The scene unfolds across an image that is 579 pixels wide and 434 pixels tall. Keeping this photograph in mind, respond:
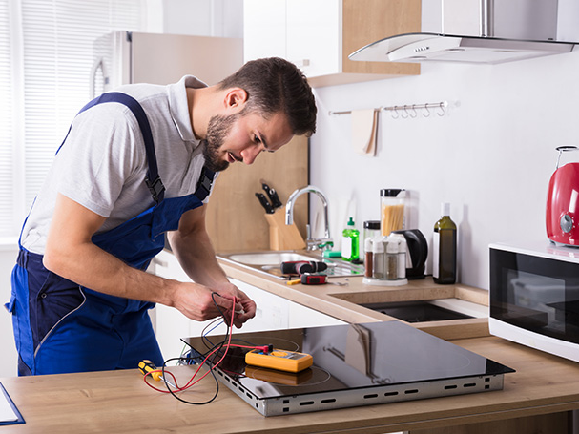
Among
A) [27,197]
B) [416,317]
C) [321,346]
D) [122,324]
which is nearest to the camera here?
[321,346]

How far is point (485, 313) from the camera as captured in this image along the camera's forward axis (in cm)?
215

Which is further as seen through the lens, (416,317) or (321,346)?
(416,317)

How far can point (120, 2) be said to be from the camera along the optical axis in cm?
429

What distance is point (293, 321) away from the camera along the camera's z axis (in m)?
2.35

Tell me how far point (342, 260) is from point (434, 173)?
61cm

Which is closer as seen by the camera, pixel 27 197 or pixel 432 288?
pixel 432 288

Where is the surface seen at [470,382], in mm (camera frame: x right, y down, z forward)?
(324, 297, 1272)

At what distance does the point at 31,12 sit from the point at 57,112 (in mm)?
585

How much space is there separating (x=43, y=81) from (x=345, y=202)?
208cm

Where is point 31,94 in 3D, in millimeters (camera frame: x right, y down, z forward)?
(-1503, -713, 4164)

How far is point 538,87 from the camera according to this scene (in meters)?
2.11

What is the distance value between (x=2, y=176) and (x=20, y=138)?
0.25 meters

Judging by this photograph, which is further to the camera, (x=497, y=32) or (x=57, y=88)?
(x=57, y=88)

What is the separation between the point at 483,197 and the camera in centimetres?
236

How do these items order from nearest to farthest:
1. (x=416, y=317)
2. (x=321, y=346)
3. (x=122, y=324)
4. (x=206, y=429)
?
(x=206, y=429)
(x=321, y=346)
(x=122, y=324)
(x=416, y=317)

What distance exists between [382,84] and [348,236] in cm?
64

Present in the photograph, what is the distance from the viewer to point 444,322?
1.78 m

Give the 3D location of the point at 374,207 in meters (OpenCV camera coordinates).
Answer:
(0.36, -0.04, 3.01)

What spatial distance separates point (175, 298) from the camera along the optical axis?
146 centimetres

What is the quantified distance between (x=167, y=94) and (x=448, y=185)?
126 centimetres

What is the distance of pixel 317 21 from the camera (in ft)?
9.08

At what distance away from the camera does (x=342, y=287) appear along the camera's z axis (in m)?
2.35
